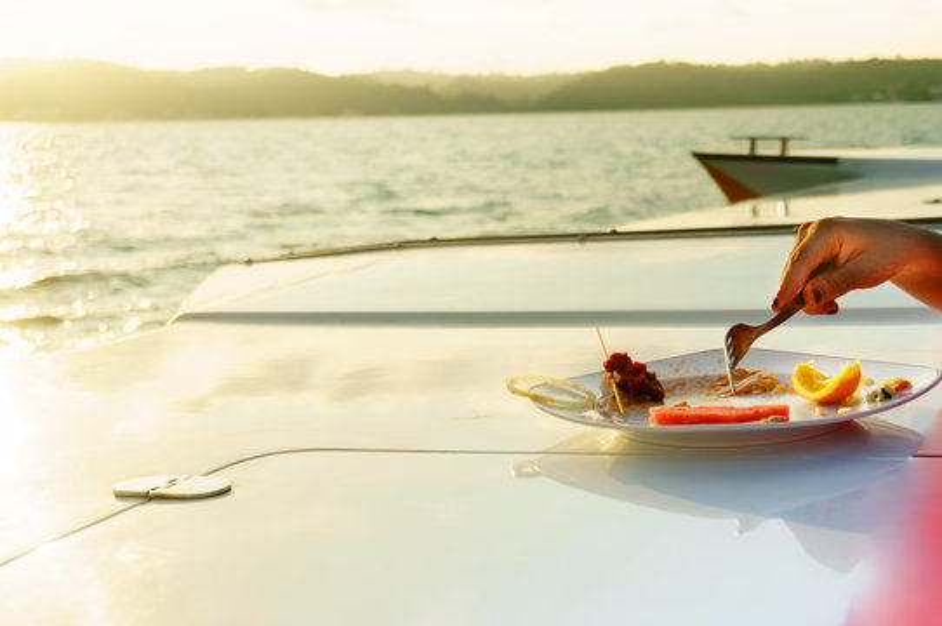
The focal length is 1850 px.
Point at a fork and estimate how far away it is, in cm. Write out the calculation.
Location: (751, 334)
Opposite edges: (727, 359), (800, 294)
Apparent size = √((800 - 727)² + (359 - 294)²) = 98 px
True size ≈ 6.5 cm
Distance = focal length · true size / apparent size = 1850 · 6.5 / 98 = 122.7 cm
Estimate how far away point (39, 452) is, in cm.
131.7
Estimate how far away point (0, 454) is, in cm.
131.9
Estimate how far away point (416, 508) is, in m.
1.140
